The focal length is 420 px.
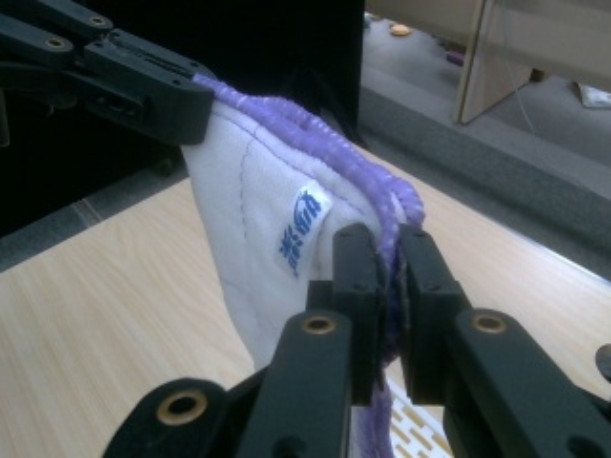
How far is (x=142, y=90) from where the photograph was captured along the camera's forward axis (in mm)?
145

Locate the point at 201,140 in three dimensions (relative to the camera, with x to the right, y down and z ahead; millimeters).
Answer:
(-38, -33, 156)

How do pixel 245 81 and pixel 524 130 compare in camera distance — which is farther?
pixel 524 130

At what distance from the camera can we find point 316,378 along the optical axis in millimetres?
55

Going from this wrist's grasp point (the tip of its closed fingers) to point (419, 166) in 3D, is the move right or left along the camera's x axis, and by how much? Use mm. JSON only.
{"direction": "right", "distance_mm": 425}

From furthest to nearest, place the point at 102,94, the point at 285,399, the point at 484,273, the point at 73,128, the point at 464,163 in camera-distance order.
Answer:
the point at 464,163 > the point at 73,128 > the point at 484,273 > the point at 102,94 > the point at 285,399

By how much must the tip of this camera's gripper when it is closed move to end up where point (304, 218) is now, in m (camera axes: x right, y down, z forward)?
(-0.018, -0.009, 0.005)

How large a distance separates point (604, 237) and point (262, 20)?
130.4cm

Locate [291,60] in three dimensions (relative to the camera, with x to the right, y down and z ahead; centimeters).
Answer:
(-4.9, -61.3, 151.0)

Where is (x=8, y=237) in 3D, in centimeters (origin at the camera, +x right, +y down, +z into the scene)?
(-98.6, 2.9, 146.0)

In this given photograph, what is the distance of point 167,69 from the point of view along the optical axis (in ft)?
0.495

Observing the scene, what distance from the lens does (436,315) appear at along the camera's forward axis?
0.237 ft

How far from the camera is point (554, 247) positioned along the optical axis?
125.1 centimetres

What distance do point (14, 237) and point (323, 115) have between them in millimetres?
1166

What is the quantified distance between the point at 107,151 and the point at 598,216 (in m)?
1.668

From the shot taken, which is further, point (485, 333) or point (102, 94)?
point (102, 94)

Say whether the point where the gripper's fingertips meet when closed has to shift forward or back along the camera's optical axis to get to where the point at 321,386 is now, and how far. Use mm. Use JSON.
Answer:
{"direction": "back", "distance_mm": 57}

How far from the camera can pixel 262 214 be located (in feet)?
0.444

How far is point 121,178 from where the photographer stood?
5.116ft

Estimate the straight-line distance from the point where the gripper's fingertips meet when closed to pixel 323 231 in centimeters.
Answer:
1.4

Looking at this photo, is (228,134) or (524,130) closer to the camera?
(228,134)

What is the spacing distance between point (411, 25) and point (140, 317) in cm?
172.3

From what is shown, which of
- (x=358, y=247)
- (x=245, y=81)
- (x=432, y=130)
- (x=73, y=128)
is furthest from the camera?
(x=432, y=130)

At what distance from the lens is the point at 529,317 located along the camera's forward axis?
406 millimetres

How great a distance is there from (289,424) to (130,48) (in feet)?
0.499

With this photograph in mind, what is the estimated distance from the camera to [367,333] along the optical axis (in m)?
0.075
